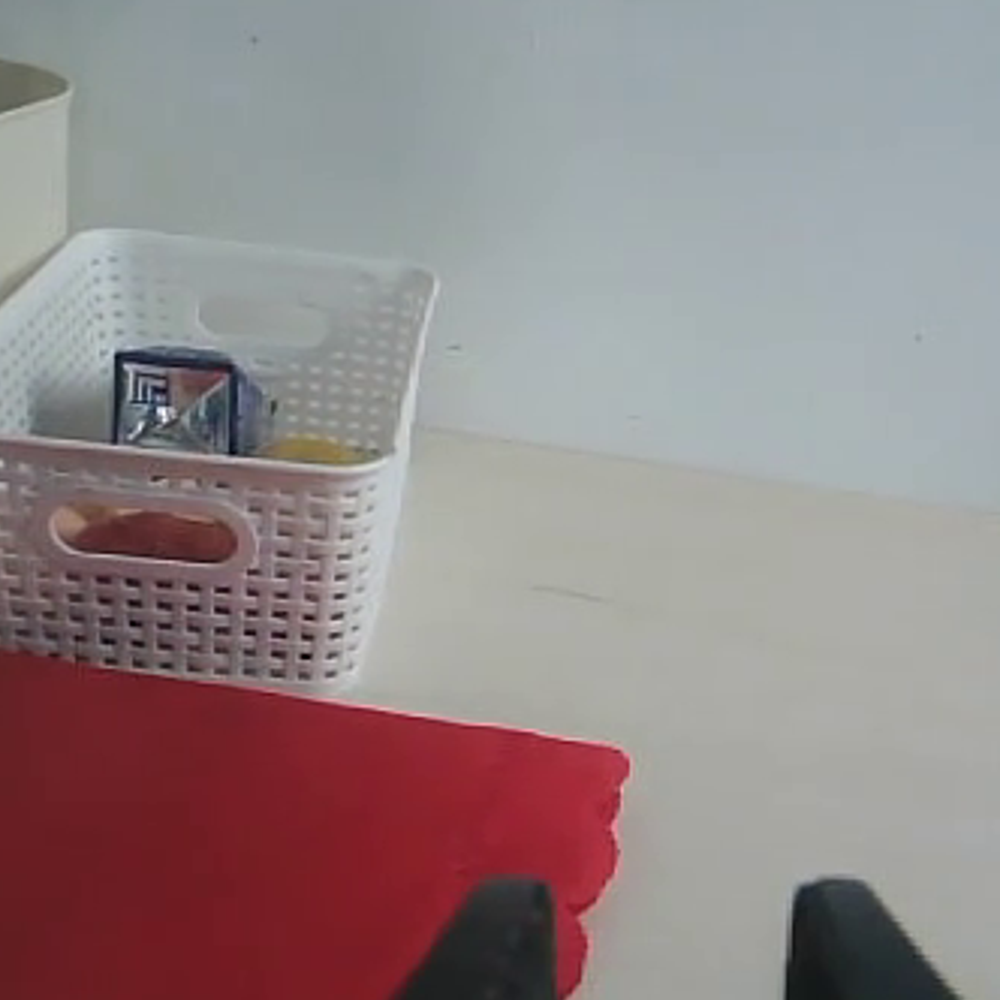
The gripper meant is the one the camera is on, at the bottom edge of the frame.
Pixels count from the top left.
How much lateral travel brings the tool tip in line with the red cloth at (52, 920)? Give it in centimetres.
15.4 cm left
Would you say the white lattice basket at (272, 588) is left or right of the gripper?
left
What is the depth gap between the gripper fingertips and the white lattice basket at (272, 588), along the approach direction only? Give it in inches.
13.4 in
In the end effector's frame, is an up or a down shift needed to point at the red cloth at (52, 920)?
down
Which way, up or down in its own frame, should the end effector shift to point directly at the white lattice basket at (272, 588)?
down
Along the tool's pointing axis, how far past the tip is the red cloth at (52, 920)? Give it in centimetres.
22.5 cm
